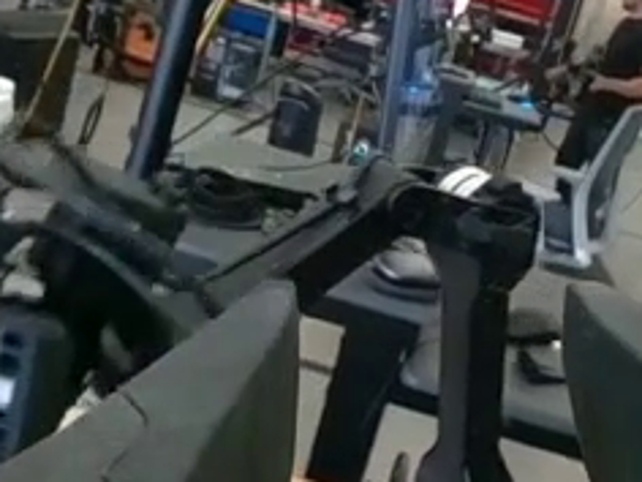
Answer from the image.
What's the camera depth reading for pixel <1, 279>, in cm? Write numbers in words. Forty-three centimetres
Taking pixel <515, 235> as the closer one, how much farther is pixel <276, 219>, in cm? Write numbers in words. Sixty-two centimetres
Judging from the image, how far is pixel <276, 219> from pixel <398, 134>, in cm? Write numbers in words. Twenty-three centimetres
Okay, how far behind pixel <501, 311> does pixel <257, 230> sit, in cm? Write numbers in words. Fifty-four centimetres
